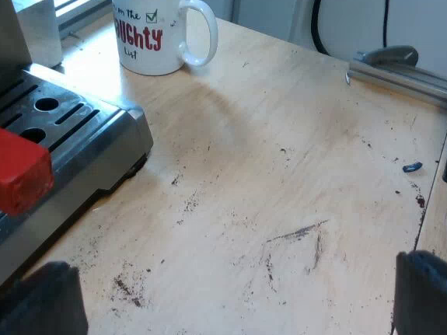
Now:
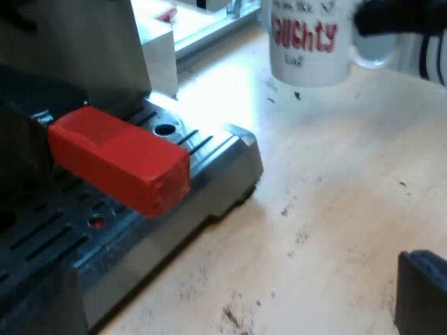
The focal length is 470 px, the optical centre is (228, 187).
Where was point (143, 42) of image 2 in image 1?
[19, 10]
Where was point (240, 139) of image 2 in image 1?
[127, 113]
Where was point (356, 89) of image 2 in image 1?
[244, 57]
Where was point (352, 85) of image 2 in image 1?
[240, 52]
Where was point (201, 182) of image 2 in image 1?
[89, 157]
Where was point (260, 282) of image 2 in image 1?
[151, 250]
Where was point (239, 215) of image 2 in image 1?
[130, 187]
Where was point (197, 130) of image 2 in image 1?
[82, 105]
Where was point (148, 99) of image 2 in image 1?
[28, 71]
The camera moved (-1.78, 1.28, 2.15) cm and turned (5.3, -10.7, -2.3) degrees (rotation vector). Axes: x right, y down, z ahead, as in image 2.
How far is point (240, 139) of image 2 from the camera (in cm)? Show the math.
Same point in image 1: (127, 113)
Lens distortion: small
Without the rotation = (127, 113) rotated by (-5.3, 10.7, 2.3) degrees = (219, 156)
Disparity in x = 219 - 240 = -21 px
Pixels from centre = 219 - 228 = -9 px
Depth = (focal length · move right - pixels from centre · move ahead) / disparity = (470 · (-1.78) - (-9) · 2.15) / (-21) = (-836.6 - (-19.35)) / (-21) = -817.25 / (-21) = 38.9 cm
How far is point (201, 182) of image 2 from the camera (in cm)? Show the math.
Same point in image 1: (89, 157)
Lens distortion: small
Without the rotation = (89, 157) rotated by (-5.3, 10.7, 2.3) degrees = (181, 197)
Disparity in x = 181 - 201 = -20 px
Pixels from centre = 181 - 228 = -47 px
Depth = (focal length · move right - pixels from centre · move ahead) / disparity = (470 · (-1.78) - (-47) · 2.15) / (-20) = (-836.6 - (-101.05)) / (-20) = -735.55 / (-20) = 36.8 cm
